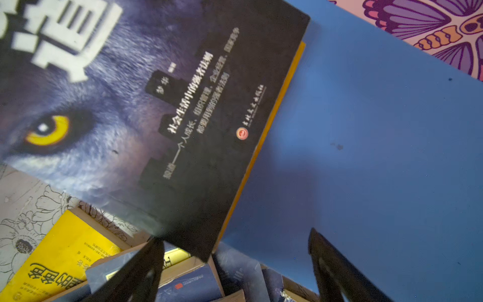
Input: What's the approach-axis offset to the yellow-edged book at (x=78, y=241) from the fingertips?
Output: 82 millimeters
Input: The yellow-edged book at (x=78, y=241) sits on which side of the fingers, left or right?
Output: left
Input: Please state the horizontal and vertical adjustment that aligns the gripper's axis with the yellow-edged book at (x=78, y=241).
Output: 209 millimeters to the left / 113 millimeters down
